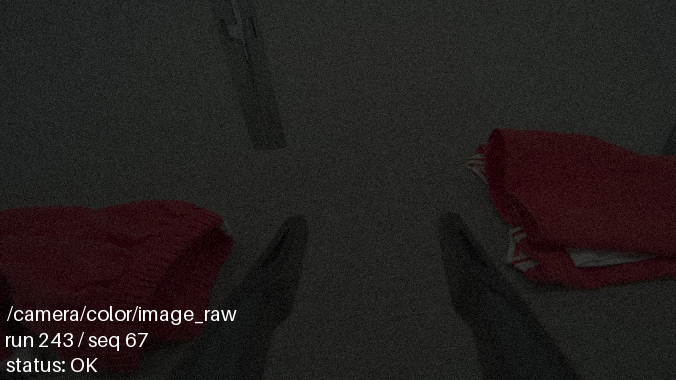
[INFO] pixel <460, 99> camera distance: 701 mm
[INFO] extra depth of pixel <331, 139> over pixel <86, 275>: 577 mm
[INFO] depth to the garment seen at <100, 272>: 175 mm
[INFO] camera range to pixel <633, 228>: 210 mm
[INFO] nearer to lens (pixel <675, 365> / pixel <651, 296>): Pixel <675, 365>
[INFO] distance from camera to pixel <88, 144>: 750 mm
